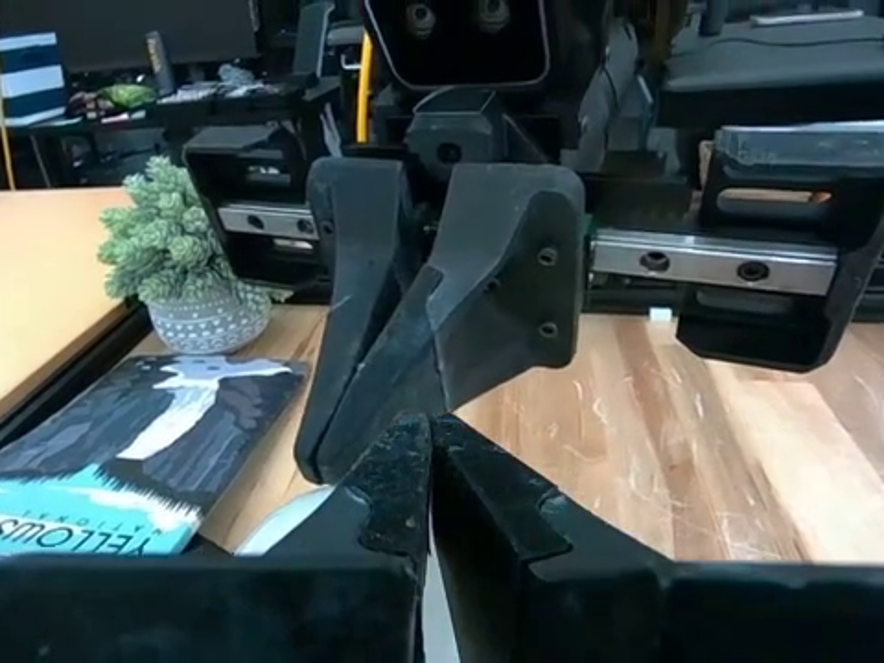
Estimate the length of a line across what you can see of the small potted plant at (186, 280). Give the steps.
True size ≈ 12.5 cm
Edges: (127, 209), (240, 345)
Size in pixels = √((240 - 127)² + (345 - 209)²) = 177 px
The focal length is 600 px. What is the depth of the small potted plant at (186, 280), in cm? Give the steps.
Distance from the camera = focal length · true size / size in pixels = 600 · 12.5 / 177 = 42.4 cm
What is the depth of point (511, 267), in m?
0.148
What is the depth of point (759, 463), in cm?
31.7
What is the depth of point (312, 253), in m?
0.204
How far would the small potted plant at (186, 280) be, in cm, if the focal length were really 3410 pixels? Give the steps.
Distance from the camera = focal length · true size / size in pixels = 3410 · 12.5 / 177 = 240.8 cm
